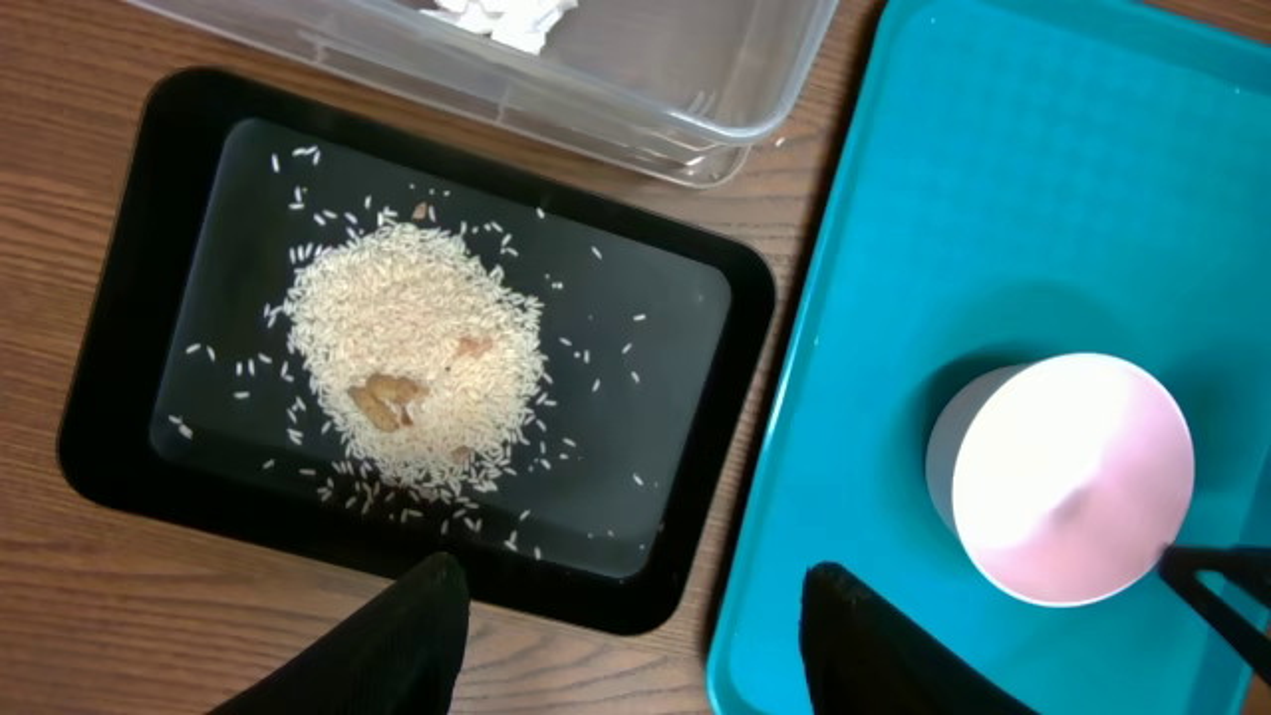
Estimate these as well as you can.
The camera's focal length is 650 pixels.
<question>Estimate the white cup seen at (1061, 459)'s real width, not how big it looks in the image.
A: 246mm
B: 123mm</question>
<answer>B</answer>
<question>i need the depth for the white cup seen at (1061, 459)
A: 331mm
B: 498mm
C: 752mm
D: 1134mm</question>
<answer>A</answer>
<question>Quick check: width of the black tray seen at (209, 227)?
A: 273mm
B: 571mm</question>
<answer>A</answer>
